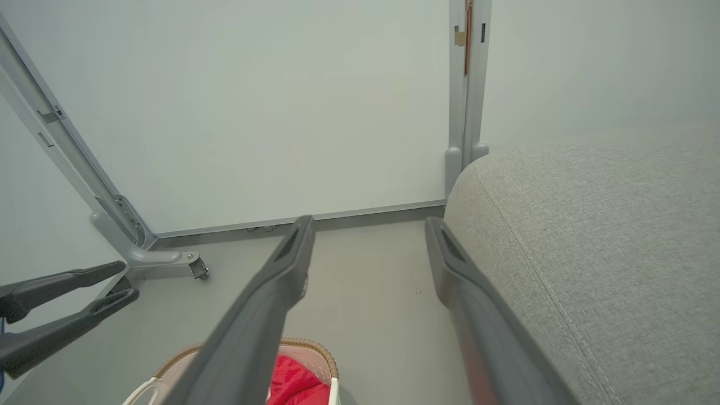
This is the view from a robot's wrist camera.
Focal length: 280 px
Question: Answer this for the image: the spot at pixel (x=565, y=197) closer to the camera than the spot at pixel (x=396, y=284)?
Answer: yes

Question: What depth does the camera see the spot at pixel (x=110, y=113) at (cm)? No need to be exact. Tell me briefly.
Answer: Close to 67 cm.

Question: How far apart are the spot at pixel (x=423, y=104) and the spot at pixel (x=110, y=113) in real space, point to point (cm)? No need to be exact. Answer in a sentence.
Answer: They're about 77 cm apart.

